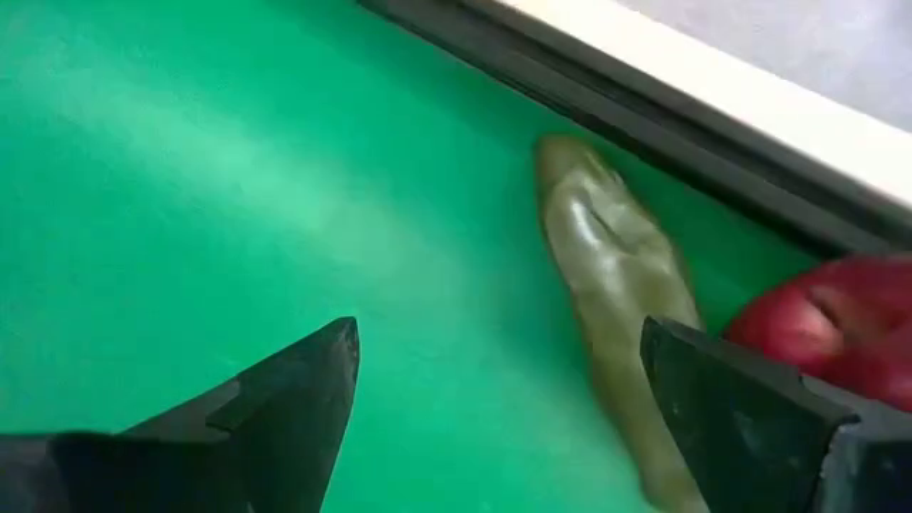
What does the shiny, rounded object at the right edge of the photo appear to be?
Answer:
A red apple
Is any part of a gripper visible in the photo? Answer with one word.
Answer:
Yes
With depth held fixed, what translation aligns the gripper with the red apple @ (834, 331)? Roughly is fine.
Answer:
7 cm to the right, then 1 cm up
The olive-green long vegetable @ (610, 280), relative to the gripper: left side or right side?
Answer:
right
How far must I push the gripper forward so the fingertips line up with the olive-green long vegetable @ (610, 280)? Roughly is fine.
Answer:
4 cm
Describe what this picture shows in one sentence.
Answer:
Two dark gripper fingers reach over a bright green surface, where a long olive-green item and a shiny red, apple-like item lie near a dark and white edge.
